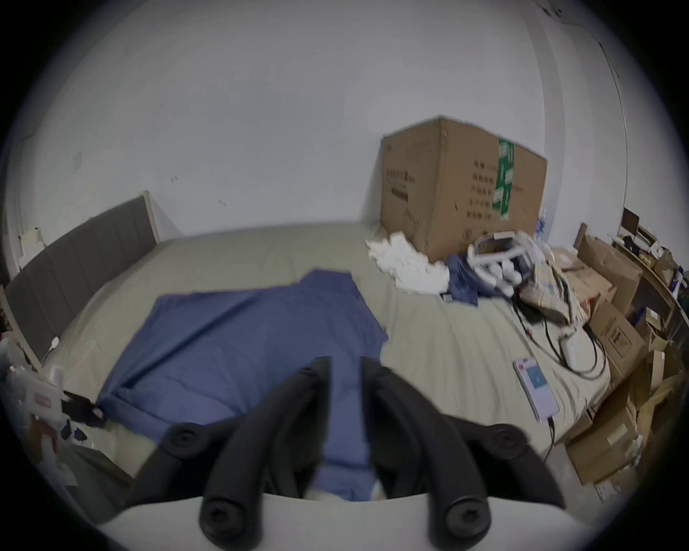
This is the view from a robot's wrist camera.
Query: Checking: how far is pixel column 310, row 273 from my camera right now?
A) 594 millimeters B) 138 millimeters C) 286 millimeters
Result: A)
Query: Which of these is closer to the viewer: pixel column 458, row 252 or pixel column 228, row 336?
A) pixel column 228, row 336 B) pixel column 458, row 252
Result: A)
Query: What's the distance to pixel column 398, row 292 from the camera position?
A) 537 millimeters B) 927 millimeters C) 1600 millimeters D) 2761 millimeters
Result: A)
